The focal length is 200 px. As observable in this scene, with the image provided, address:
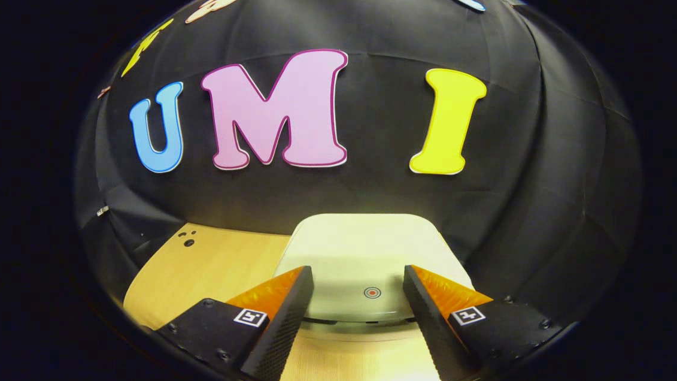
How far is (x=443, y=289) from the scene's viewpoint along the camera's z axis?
0.095 metres

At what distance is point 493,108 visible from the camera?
32.0cm

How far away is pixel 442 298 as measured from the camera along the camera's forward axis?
0.084 meters

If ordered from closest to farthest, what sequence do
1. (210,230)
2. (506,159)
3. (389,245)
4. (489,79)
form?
(389,245), (489,79), (506,159), (210,230)

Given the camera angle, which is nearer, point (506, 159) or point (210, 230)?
point (506, 159)

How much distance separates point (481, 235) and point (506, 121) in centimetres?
48.2

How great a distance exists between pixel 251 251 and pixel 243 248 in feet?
0.134

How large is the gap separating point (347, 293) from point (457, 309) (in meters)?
0.105

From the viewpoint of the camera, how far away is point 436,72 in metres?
0.293

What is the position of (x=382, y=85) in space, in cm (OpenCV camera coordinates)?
(8.4, -24.2, 32.7)

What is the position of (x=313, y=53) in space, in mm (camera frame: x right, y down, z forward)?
(-59, -309, 289)

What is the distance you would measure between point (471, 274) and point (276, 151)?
2.975ft

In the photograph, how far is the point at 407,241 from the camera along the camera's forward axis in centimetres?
22.2

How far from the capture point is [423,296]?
91mm

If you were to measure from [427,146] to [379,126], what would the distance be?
0.127m

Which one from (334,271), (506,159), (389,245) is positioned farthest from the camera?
(506,159)

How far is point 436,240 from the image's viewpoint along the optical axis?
0.220m

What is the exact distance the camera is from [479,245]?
59.2 centimetres

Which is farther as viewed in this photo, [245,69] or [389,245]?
[245,69]

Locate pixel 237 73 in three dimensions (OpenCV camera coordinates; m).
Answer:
(-0.233, -0.289, 0.303)

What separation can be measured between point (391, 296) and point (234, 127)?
470mm

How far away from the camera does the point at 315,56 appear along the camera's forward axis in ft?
0.961
